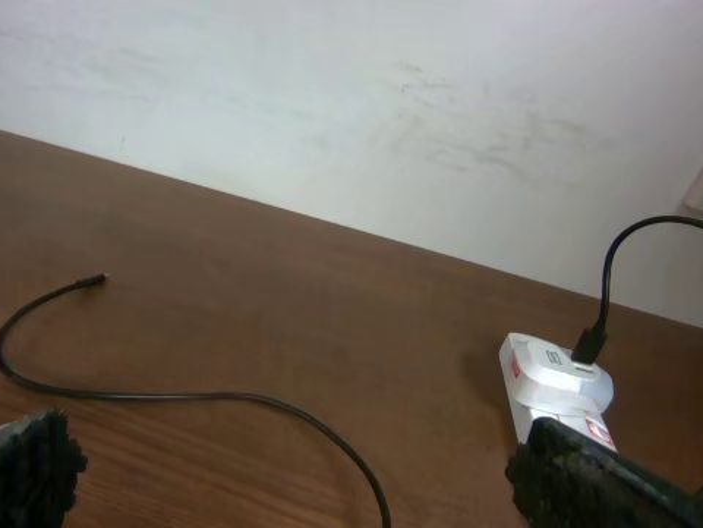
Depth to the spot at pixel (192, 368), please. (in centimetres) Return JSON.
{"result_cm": 33.7}
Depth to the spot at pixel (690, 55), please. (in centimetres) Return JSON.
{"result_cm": 52.3}
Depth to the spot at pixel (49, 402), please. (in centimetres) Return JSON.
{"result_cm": 27.7}
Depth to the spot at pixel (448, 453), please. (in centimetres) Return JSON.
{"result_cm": 34.0}
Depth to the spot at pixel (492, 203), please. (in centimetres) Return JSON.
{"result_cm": 61.1}
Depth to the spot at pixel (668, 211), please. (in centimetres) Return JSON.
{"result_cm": 59.5}
